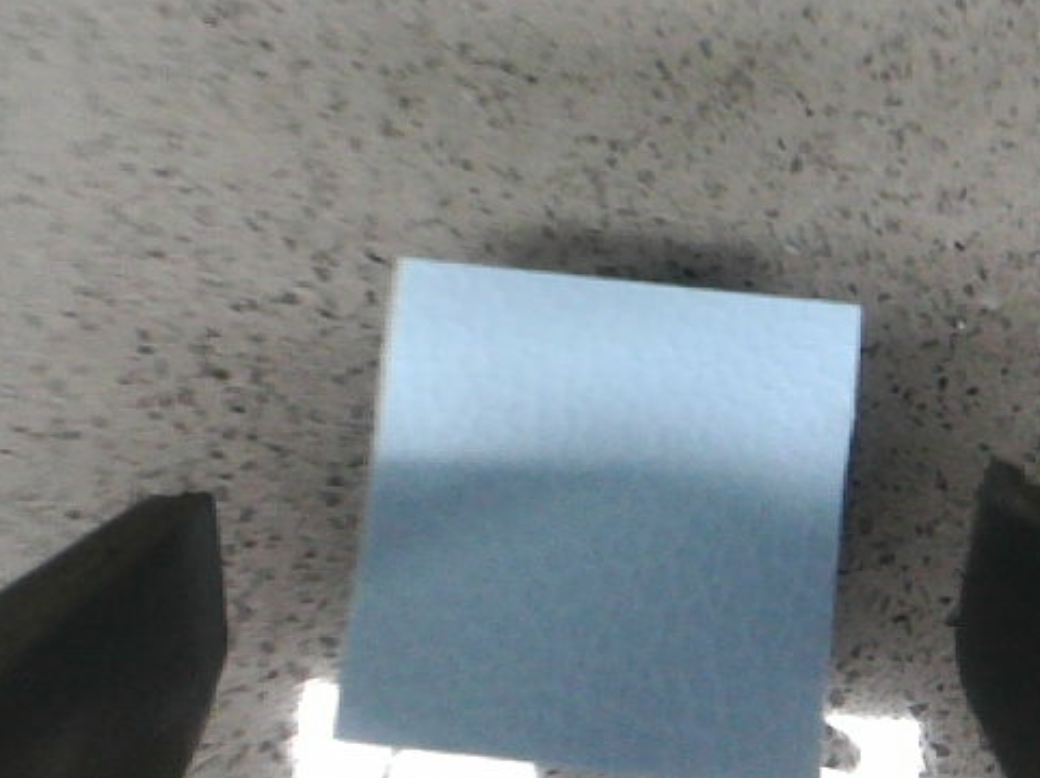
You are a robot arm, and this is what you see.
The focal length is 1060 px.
Width of the smoother blue block please. Answer in a sentence. -> The span of the smoother blue block from edge to edge is 2.3 inches.
I'd like the distance from the camera to the smoother blue block. Answer in a sentence. -> The camera depth at the smoother blue block is 5.2 inches.
